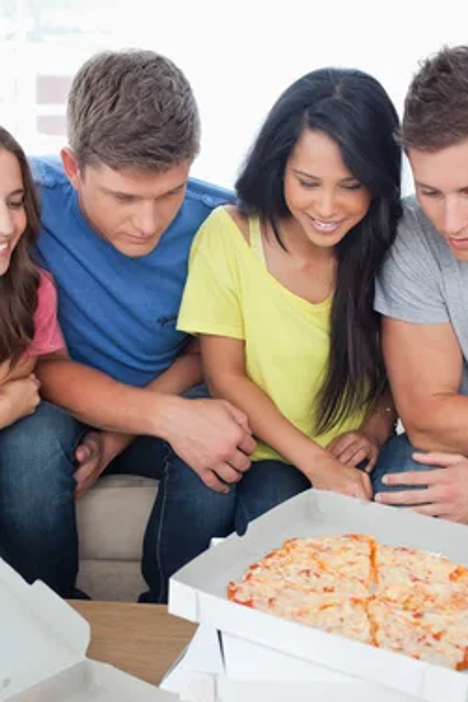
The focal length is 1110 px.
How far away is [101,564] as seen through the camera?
2.07 metres

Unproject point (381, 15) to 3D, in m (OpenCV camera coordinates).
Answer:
(0.50, -1.13, 3.79)

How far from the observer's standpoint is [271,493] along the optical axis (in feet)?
6.41

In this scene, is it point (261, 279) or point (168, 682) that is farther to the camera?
point (261, 279)

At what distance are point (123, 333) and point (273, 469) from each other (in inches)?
14.8

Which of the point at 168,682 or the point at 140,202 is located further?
the point at 140,202

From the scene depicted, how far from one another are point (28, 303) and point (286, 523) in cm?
72

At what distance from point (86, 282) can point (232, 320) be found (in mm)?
277

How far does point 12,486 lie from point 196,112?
0.71m

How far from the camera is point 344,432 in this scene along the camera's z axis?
2038 mm

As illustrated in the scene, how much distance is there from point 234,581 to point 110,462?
0.92m

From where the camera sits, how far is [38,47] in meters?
3.95

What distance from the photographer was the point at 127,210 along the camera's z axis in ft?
5.99

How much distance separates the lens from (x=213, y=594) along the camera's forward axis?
110cm

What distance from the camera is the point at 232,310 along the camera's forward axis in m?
1.99

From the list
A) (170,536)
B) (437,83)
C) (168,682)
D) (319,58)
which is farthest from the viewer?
(319,58)

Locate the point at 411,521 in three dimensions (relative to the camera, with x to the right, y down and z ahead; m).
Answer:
(0.22, 0.21, 1.37)

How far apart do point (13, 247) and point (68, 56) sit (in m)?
2.29

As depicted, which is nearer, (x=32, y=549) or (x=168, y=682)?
(x=168, y=682)

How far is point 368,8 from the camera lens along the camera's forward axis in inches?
149

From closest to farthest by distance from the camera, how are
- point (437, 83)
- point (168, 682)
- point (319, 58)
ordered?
point (168, 682) → point (437, 83) → point (319, 58)

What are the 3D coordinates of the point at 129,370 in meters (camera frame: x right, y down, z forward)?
(-0.20, 0.04, 2.09)

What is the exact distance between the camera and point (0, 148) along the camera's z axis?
1.78 m
